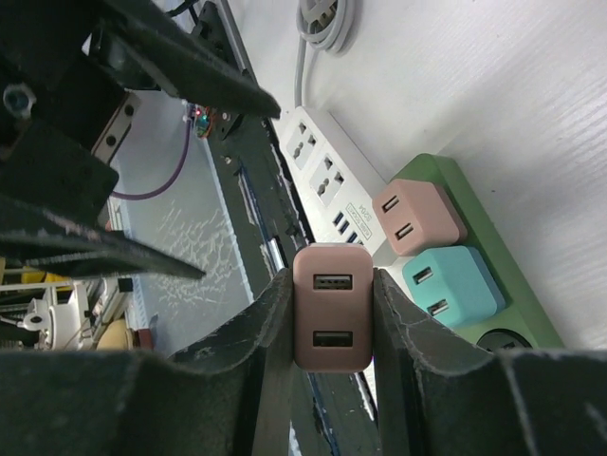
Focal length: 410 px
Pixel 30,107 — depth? 19.5 centimeters.
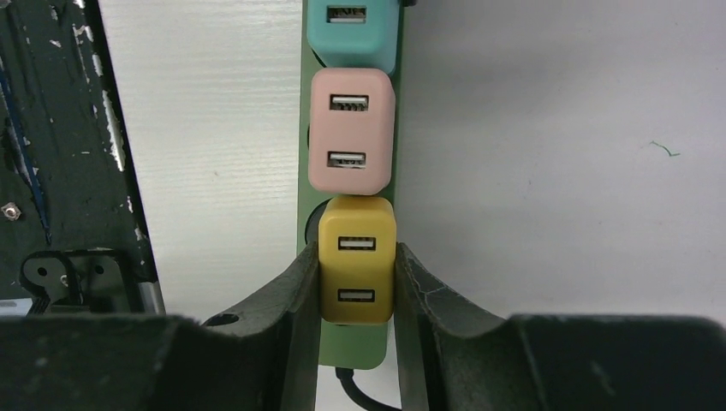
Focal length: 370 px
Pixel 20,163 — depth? 22.6 centimeters.
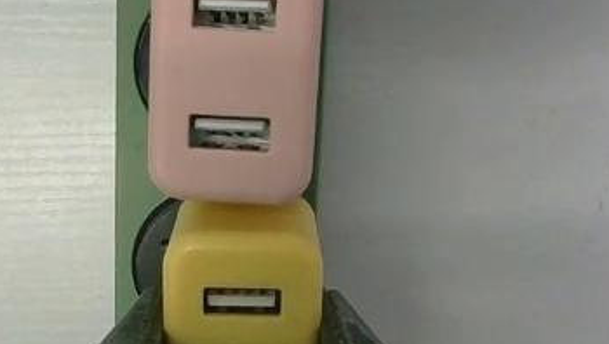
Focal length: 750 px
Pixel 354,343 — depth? 11.0 centimeters.
